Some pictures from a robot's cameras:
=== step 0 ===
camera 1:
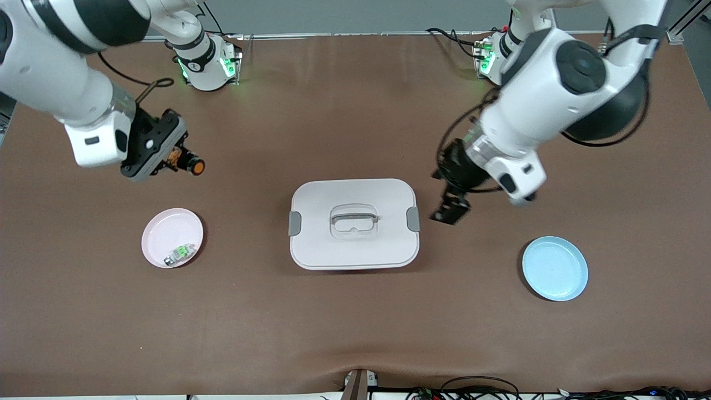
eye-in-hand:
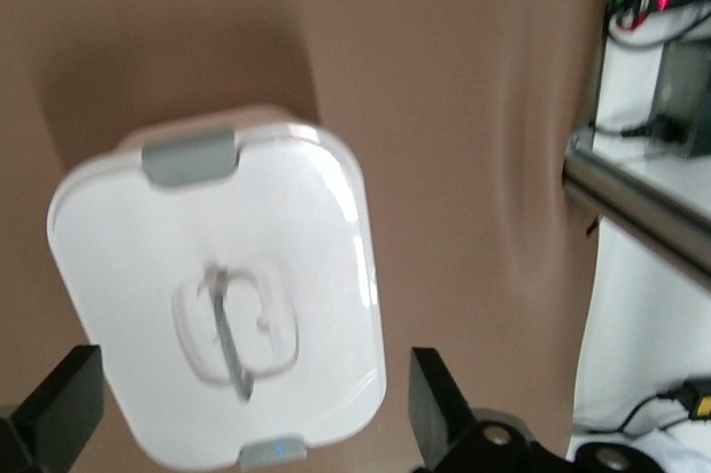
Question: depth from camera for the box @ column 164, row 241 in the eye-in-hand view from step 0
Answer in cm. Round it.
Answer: 38

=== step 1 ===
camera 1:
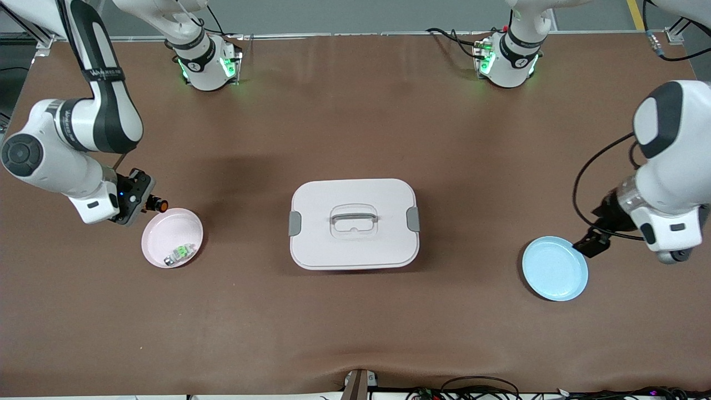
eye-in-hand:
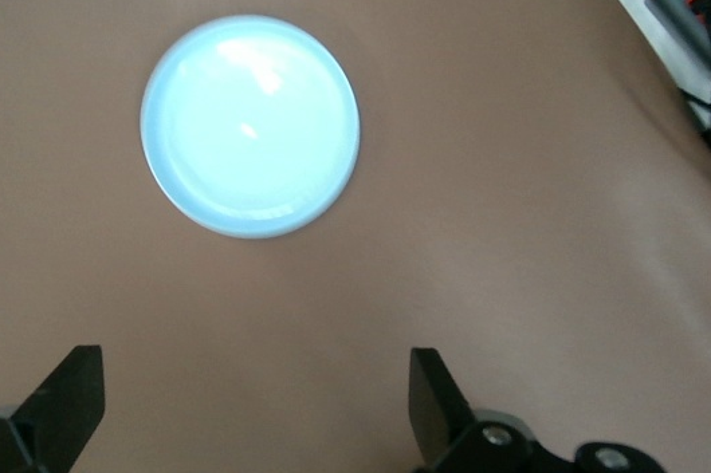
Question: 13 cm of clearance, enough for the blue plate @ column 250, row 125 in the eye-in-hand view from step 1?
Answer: No.

